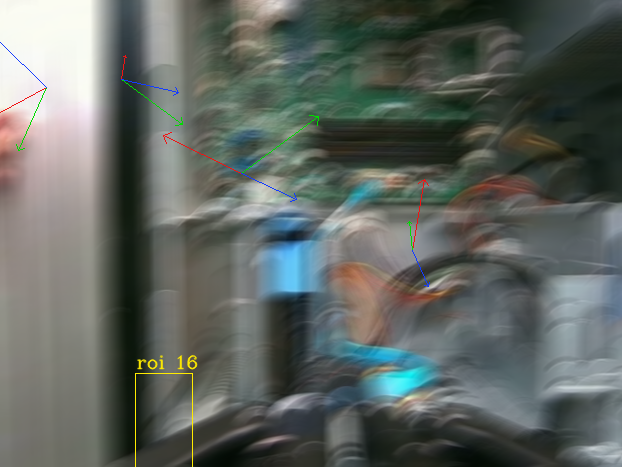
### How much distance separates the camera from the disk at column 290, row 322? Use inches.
8.0

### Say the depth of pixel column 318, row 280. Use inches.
8.2

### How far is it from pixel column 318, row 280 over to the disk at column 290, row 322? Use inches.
1.0

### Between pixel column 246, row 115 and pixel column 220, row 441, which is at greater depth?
pixel column 246, row 115

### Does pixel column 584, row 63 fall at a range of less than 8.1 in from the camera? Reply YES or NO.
NO

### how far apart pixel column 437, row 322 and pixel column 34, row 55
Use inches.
17.5

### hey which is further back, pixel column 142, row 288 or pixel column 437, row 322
pixel column 437, row 322

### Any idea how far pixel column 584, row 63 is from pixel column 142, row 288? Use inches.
12.8

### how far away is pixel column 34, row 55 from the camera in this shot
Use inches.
13.7

